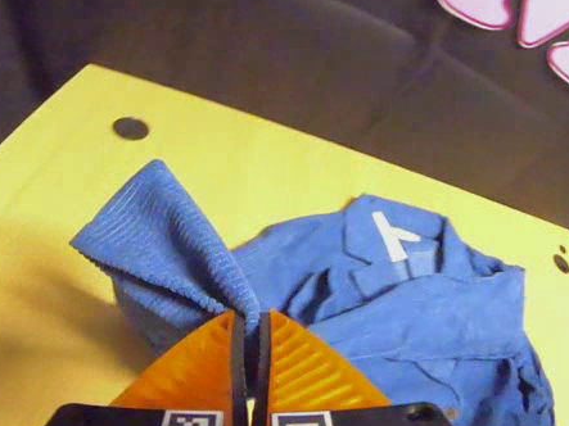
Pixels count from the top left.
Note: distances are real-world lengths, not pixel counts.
range the spot at [130, 398] to the spot at [473, 338]	0.49 metres
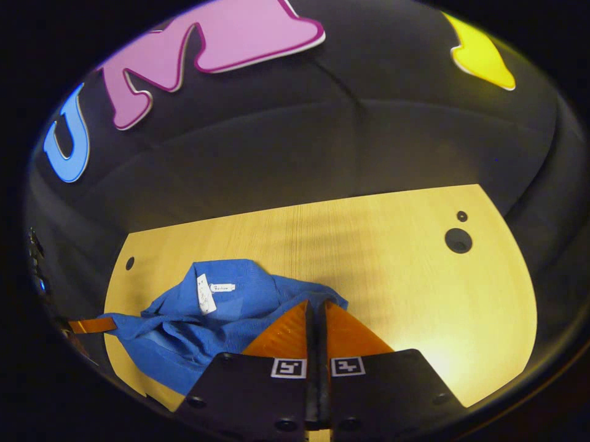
range the spot at [187, 275] to the spot at [217, 145]	0.30 metres
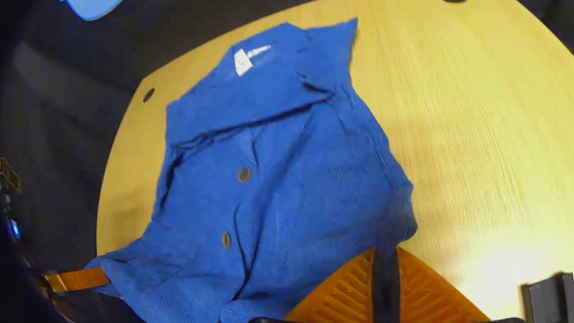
range the spot at [369, 172] to the spot at [269, 198]	0.13 metres
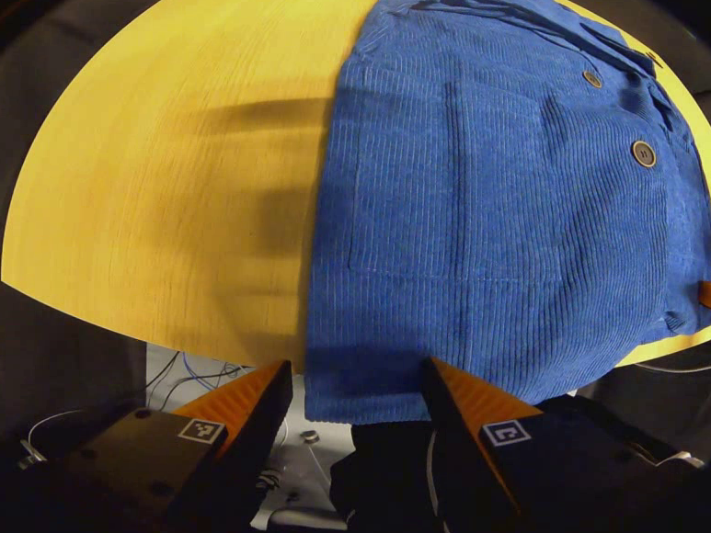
range the spot at [314, 49] to the spot at [213, 298]	0.21 metres
